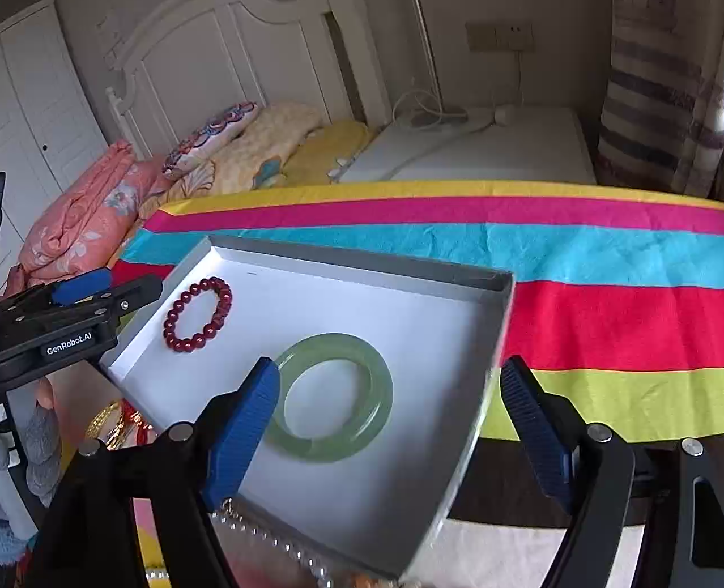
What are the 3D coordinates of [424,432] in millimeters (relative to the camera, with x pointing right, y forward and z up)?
(31, 168, -72)

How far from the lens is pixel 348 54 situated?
0.803 metres

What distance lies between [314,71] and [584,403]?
107.9 centimetres

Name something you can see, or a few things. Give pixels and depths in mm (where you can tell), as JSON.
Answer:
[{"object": "striped cloth", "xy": [643, 319], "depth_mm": 165}, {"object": "grey box", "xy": [365, 262], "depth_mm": 242}, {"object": "pale green jade bangle", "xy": [331, 405]}, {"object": "dark red bead bracelet", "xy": [198, 314]}]

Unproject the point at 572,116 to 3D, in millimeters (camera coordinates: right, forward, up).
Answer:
(517, 668, 438)

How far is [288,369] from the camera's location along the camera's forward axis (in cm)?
20.6

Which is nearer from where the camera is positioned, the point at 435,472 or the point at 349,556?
the point at 349,556

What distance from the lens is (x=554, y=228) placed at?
240 millimetres

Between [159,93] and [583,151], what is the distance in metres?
1.621

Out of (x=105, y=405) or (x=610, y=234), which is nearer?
(x=610, y=234)

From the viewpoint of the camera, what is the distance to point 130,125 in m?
1.416

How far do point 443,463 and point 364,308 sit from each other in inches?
4.69

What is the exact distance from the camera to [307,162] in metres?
0.856

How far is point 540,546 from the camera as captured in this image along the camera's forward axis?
11.1 cm

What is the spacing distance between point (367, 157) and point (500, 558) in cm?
77.2

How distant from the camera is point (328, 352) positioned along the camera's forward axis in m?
0.210

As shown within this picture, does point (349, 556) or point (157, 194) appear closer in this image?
point (349, 556)

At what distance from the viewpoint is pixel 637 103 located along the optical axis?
1.276 ft
